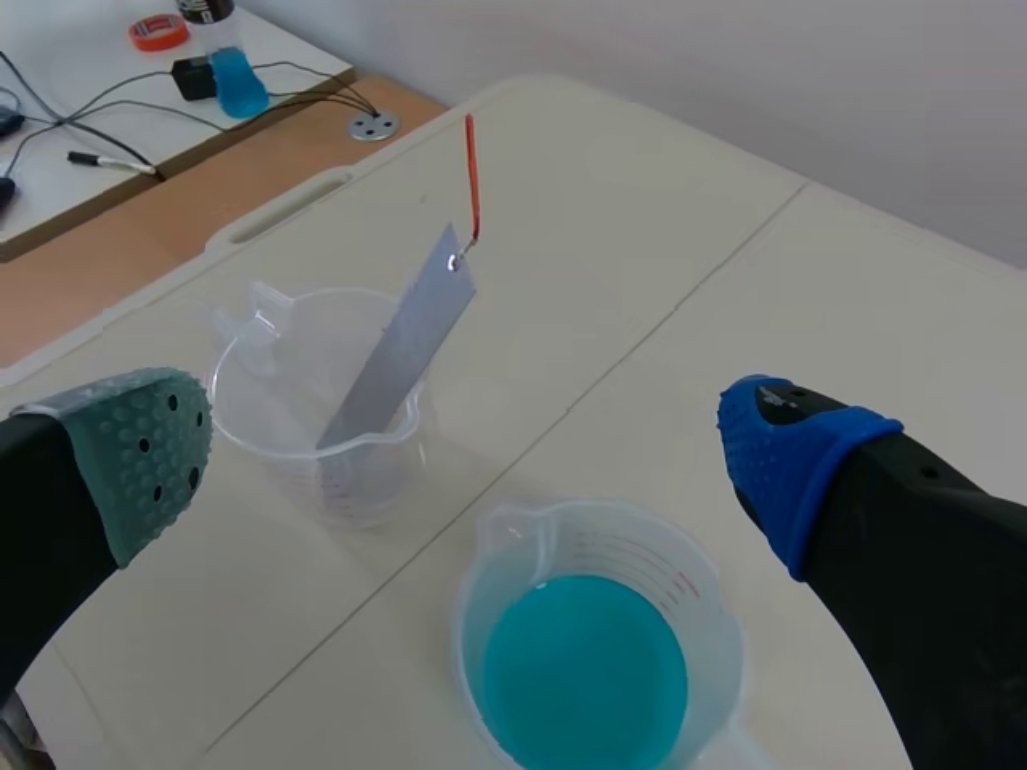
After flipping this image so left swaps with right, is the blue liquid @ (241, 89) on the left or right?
Right.
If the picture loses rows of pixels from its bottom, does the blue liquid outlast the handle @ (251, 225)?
Yes.
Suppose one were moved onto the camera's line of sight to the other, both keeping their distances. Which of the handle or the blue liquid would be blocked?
The blue liquid.
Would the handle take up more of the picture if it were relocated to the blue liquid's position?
No.
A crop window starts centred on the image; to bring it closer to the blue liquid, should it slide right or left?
Left.
